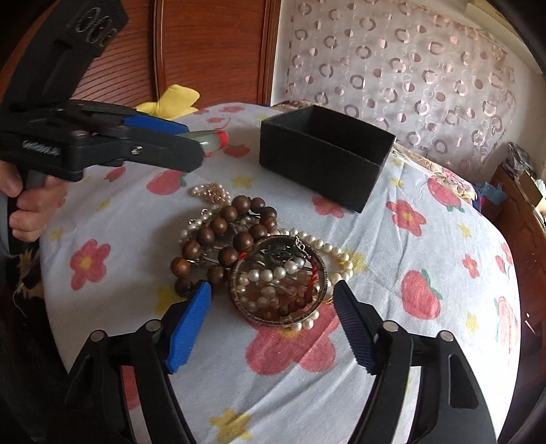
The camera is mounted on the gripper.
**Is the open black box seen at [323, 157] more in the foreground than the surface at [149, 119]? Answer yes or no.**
No

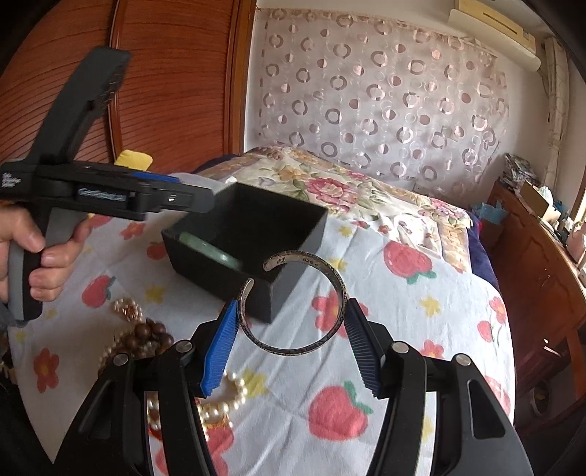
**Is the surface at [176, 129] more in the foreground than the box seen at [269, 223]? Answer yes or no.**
No

